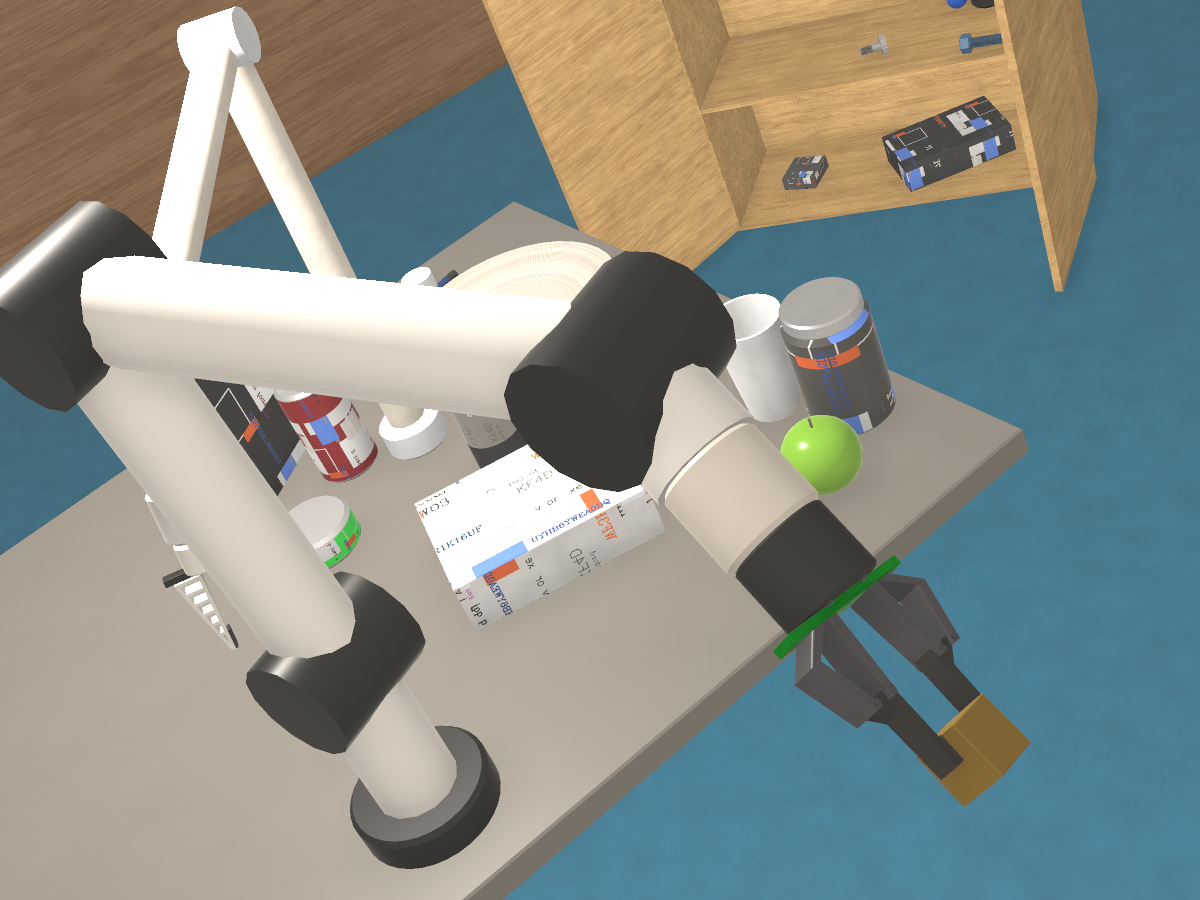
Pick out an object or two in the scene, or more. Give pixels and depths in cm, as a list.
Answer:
- jar (837, 353): 138.3 cm
- box (528, 532): 141.4 cm

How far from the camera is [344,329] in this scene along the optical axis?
89.1 cm

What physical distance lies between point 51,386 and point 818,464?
65.5cm

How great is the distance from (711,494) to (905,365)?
1999 mm

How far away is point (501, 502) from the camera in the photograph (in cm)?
146.2

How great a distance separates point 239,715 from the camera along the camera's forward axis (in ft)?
4.76

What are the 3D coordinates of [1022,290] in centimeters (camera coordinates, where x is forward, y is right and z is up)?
(280.0, 75.1, 28.4)

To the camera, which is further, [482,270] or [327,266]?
[482,270]

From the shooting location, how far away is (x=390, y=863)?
4.065 ft

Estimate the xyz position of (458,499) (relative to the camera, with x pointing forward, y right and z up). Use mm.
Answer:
(1488, -134, -47)

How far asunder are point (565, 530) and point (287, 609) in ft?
1.17

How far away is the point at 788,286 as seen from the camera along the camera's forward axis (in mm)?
3063

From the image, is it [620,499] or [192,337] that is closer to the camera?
[192,337]

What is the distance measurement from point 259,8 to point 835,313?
2984 millimetres

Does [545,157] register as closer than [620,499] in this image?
No

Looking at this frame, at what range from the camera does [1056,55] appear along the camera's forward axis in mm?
2708

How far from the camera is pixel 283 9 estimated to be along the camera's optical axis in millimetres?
4006

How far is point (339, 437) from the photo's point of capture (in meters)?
1.64
